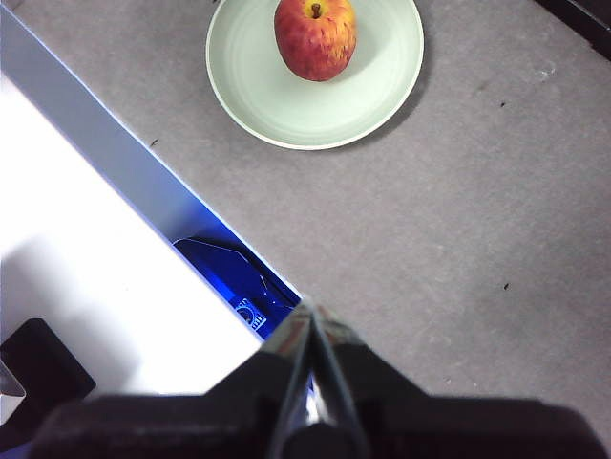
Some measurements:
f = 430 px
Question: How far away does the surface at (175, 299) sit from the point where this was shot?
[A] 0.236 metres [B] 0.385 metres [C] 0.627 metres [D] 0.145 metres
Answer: [B] 0.385 metres

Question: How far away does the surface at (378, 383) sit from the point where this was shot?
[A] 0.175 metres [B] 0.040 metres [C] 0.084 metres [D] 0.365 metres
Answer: [C] 0.084 metres

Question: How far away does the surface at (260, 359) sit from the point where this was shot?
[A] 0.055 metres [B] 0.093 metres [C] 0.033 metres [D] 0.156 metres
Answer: [B] 0.093 metres

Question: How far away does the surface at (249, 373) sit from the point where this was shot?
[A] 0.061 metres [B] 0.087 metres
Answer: [B] 0.087 metres

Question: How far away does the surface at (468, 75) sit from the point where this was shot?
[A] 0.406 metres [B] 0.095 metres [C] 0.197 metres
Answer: [A] 0.406 metres

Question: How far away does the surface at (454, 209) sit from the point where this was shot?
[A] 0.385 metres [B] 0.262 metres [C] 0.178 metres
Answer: [A] 0.385 metres

